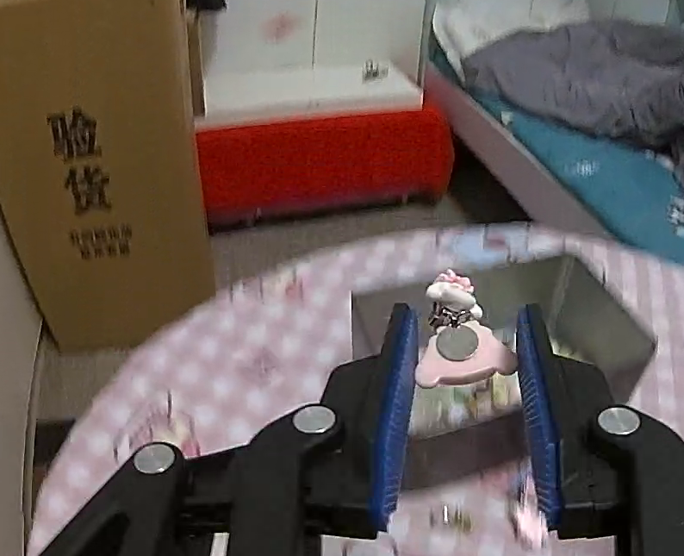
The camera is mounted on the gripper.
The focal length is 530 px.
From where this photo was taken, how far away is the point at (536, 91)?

Somewhere near 50.4 inches.

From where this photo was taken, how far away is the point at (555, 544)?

Somewhere near 9.1 inches.

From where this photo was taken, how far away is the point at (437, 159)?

Somewhere near 62.0 inches.

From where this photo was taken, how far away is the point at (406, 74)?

Somewhere near 68.6 inches.

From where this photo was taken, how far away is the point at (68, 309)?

Somewhere near 45.2 inches.

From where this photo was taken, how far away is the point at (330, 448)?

Somewhere near 3.3 inches.

